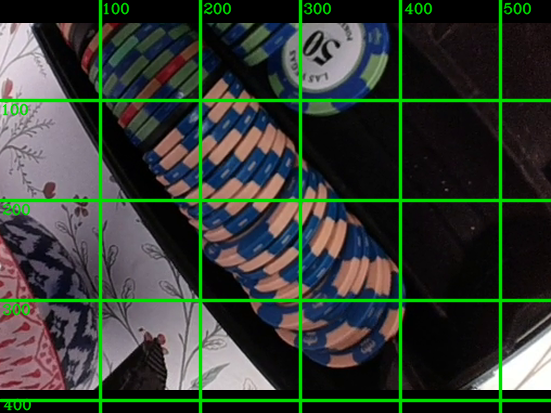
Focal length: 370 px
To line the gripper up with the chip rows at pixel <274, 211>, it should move 0 mm right and 40 mm up.
